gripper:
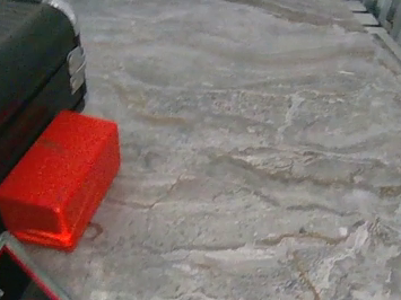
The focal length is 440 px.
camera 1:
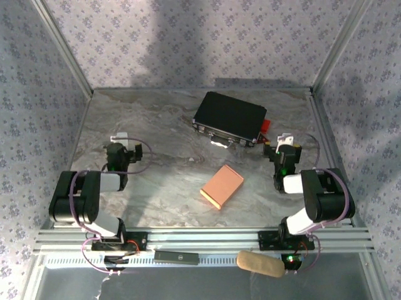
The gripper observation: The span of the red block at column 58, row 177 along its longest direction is 7 centimetres.
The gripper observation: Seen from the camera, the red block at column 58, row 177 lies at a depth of 18 centimetres.
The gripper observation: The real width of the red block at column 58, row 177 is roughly 4 centimetres.
